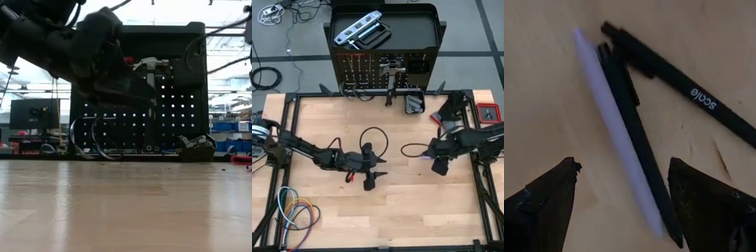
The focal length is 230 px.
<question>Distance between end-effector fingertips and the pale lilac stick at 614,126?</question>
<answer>approx. 4.5 cm</answer>
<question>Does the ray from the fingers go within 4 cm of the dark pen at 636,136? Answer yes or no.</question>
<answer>yes</answer>
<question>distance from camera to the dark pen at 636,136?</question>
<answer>approx. 15.0 cm</answer>
